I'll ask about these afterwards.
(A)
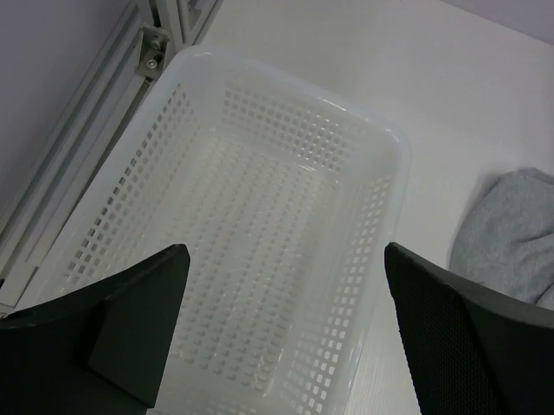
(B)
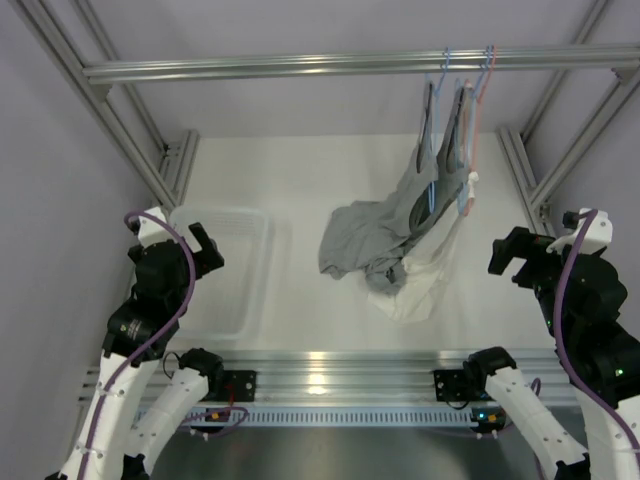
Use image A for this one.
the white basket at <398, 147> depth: 353 mm
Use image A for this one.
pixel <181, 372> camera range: 342 mm
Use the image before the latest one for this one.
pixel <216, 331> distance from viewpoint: 365 mm
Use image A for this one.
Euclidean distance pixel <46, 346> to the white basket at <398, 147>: 346 mm
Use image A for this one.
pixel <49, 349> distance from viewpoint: 64 mm
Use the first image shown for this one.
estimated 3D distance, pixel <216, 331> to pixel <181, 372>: 52 mm
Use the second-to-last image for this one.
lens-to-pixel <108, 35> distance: 454 mm
